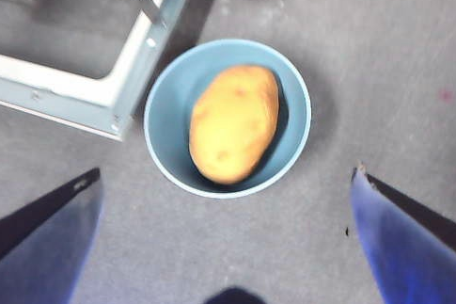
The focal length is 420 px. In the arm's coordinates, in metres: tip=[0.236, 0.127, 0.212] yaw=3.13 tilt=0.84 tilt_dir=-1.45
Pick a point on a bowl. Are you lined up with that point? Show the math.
Bowl: pixel (165, 100)
Going straight down, the gripper lands at: (263, 252)
Error right in the picture ≈ -0.072 m
Error up in the picture ≈ 0.107 m
Picture right, in the arm's axes = (cos(yaw), sin(yaw)) = (cos(3.13), sin(3.13)) = (-1.000, 0.012)
Picture up, in the arm's axes = (-sin(yaw), cos(yaw)) = (-0.012, -1.000)
Move = error right * picture right + error up * picture up = -0.072 * (-1.000, 0.012) + 0.107 * (-0.012, -1.000) = (0.071, -0.108) m
Target = tip + move = (0.236, 0.127) + (0.071, -0.108) = (0.307, 0.019) m
Length of the move = sqrt(0.071^2 + (-0.108)^2) = 0.129 m
Lined up (within 0.02 m)? 0.129 >= 0.02, so no
